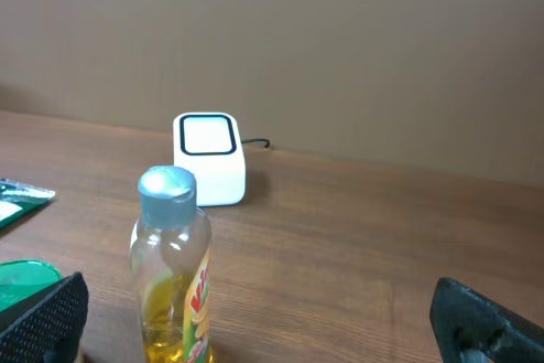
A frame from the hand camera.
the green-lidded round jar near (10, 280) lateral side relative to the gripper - Left.
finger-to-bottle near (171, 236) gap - 11.3 cm.
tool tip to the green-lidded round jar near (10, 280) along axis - 10.0 cm.
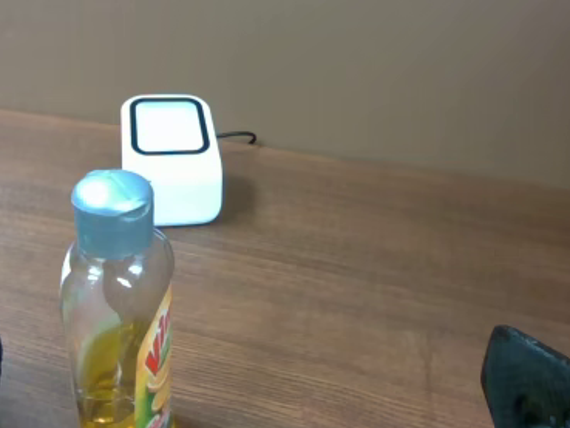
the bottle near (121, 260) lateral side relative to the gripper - Left.
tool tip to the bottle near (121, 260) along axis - 8.9 cm.
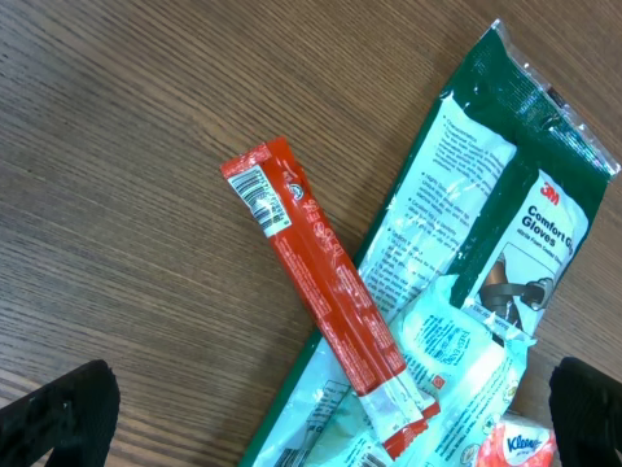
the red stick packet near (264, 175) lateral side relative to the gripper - Left.
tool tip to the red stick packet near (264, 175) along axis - 11.3 cm.
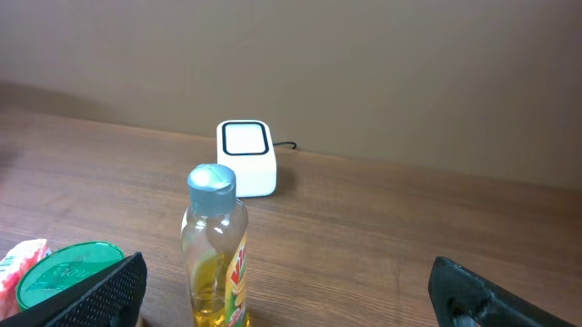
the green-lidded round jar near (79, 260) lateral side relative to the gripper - Left.
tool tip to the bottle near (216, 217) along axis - 9.0 cm.
